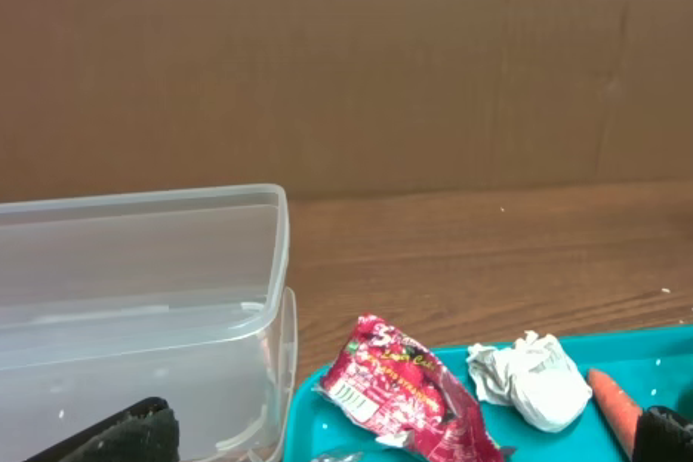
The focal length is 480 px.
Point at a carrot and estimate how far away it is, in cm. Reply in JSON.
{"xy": [621, 410], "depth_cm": 28.7}
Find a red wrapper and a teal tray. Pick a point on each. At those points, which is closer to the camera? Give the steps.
Red wrapper: at (397, 393), depth: about 30.6 cm
Teal tray: at (572, 458), depth: about 27.7 cm
Comparison: 27.7 < 30.6
Answer: teal tray
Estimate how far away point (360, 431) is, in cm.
29.5
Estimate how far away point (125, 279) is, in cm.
39.0
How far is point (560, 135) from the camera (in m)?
0.618
